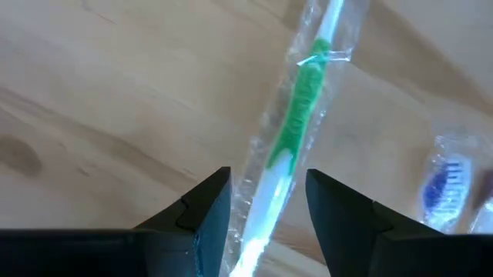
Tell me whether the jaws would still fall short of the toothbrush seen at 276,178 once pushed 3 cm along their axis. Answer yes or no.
no

